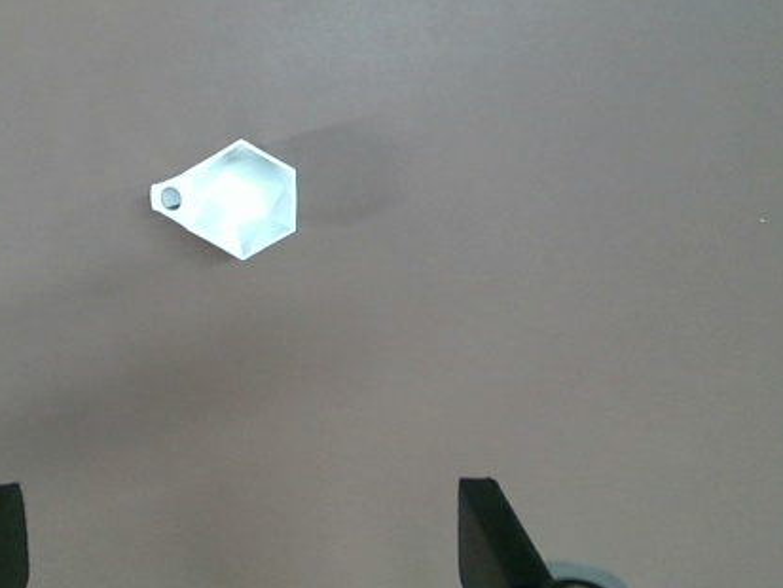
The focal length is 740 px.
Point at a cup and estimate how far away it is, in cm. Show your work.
Pixel: (241, 198)
Edges: (189, 170), (294, 230)
Apparent size = √((294 - 189)² + (230 - 170)²) = 121 px
Real size ≈ 10.0 cm
Distance from the camera = focal length · real size / apparent size = 740 · 10.0 / 121 = 61.2 cm
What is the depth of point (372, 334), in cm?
64.3
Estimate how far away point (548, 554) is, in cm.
67.1
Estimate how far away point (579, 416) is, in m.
0.652
